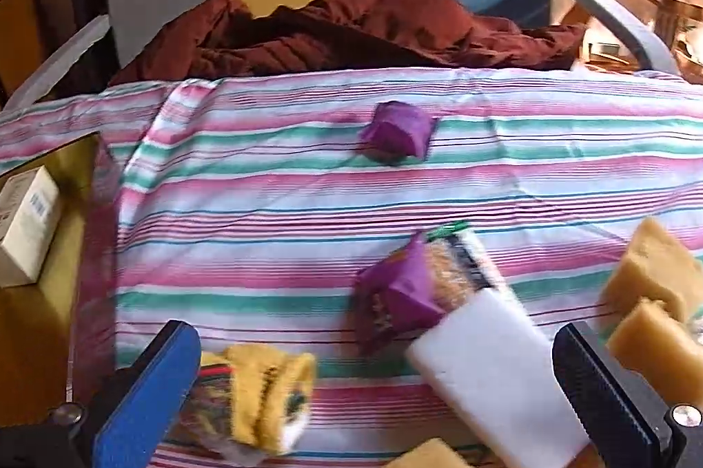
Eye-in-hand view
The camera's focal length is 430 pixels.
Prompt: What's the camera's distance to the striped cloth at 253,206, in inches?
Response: 12.5 in.

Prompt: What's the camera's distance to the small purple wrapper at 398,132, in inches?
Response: 13.4 in.

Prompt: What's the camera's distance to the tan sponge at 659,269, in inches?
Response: 8.6 in.

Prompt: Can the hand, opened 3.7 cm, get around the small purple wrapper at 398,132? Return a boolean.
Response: False

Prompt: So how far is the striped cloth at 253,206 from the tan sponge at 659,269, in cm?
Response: 28.9 cm.

